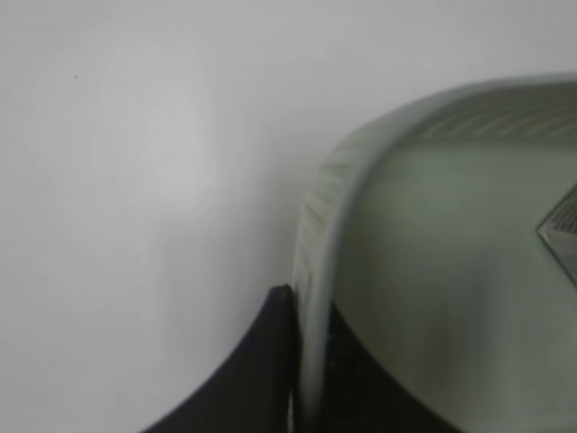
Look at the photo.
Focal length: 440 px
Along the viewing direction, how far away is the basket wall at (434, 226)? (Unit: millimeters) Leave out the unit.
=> 189
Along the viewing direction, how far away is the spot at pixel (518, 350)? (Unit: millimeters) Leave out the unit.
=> 199
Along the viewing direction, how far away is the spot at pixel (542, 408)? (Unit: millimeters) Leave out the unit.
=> 204
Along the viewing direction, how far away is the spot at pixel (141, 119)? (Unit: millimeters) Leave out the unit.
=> 223
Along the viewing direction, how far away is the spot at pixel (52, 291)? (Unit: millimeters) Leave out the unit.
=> 226
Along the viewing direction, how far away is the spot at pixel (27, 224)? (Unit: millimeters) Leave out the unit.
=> 220
